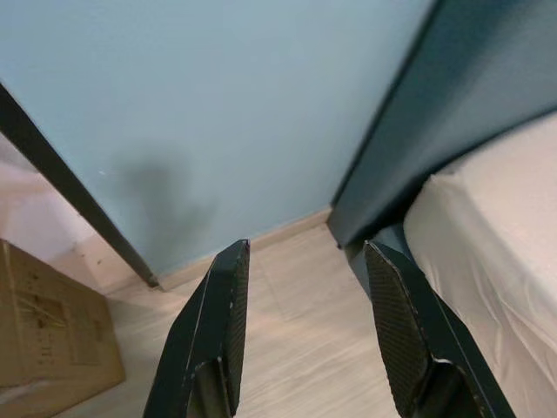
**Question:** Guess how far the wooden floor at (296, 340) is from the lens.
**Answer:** 0.774 m.

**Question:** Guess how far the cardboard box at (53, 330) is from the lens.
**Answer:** 0.469 m.

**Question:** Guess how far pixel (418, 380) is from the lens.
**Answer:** 0.072 m.

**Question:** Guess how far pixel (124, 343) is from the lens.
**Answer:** 0.736 m.

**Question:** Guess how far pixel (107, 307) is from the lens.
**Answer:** 0.754 m.

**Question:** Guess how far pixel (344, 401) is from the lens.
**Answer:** 0.749 m.

